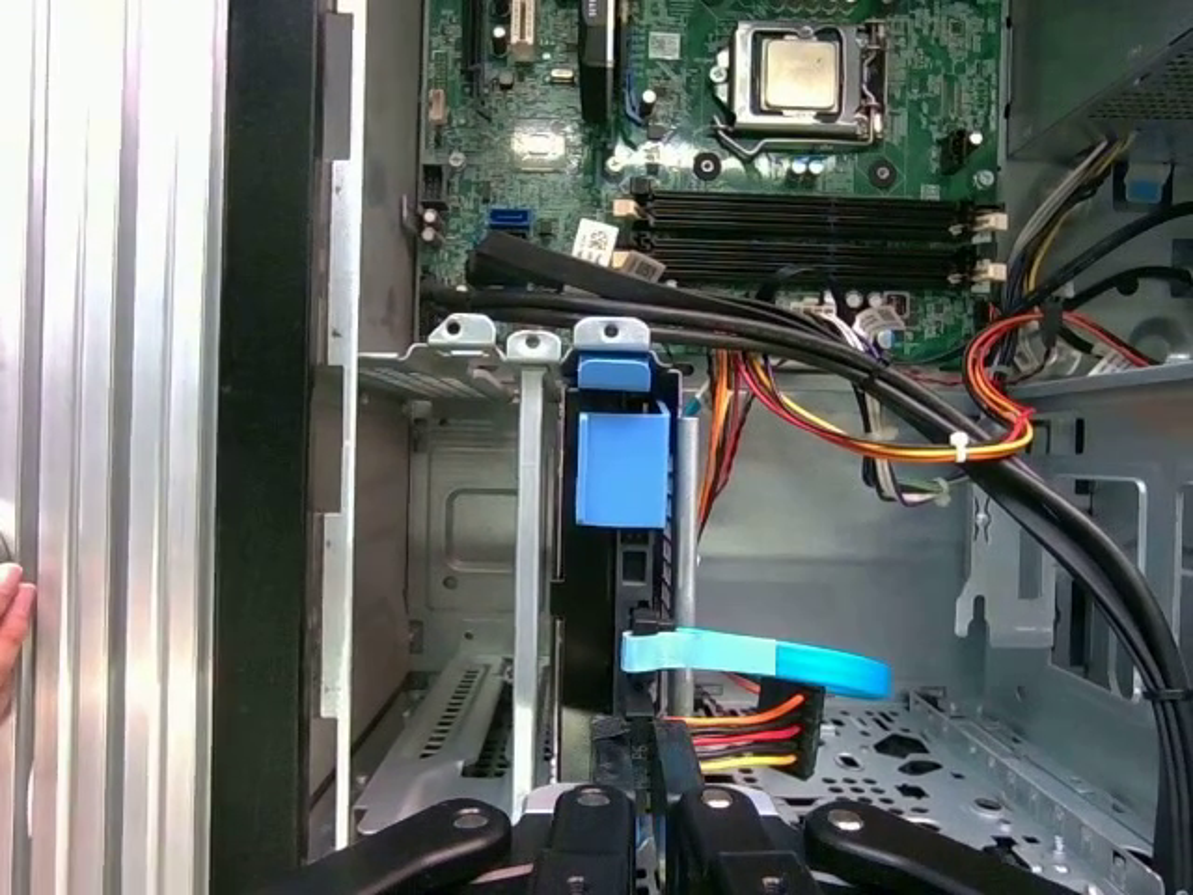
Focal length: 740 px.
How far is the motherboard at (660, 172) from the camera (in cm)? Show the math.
Actual span ≈ 24.2 cm
Endpoints: (421, 168), (997, 180)
Span in pixels = √((997 − 421)² + (180 − 168)²) = 576 px
Depth = focal length × actual span / span in pixels = 740 × 24.2 / 576 = 31.1 cm
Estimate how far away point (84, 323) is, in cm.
32.0
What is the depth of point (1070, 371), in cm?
29.1
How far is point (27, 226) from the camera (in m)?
0.319
